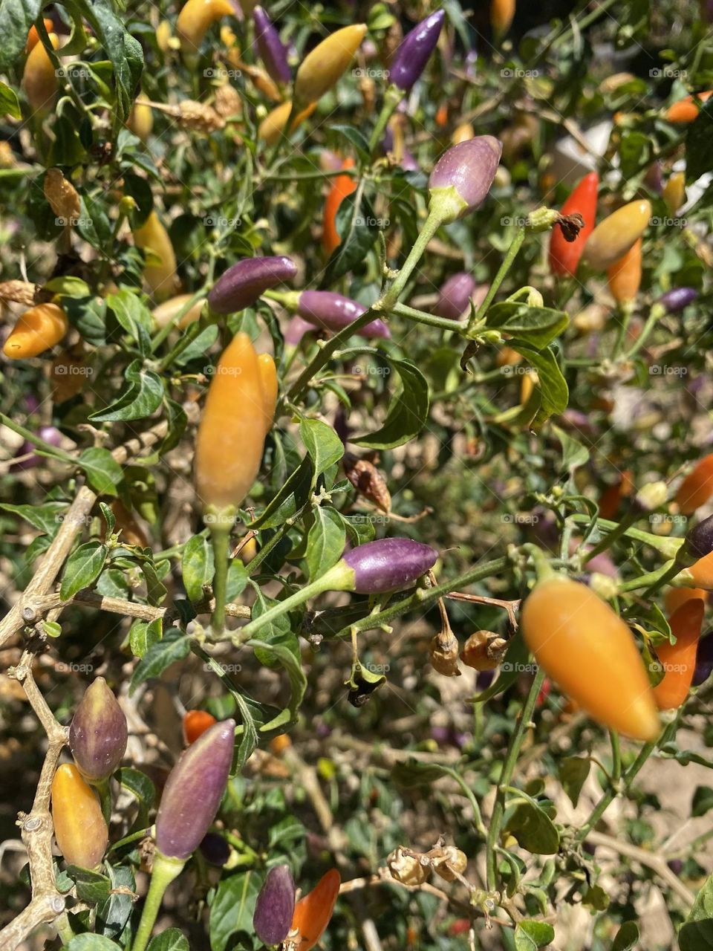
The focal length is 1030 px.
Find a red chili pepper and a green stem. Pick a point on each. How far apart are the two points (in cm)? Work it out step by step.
Red chili pepper: at (679, 655), depth ≈ 23.0 cm
Green stem: at (509, 776), depth ≈ 23.1 cm
Offset across the image ≈ 4.7 cm
Depth offset = 23.1 − 23.0 = 0.1 cm
Straight-line distance = √(offset across the image² + depth offset²) = √(4.7² + 0.1²) = 4.7 cm
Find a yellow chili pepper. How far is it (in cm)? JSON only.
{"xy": [78, 819], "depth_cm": 20.0}
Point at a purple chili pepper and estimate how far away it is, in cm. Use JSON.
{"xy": [195, 791], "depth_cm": 18.0}
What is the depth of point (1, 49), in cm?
19.5
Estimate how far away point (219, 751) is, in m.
0.181
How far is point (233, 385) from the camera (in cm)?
16.3
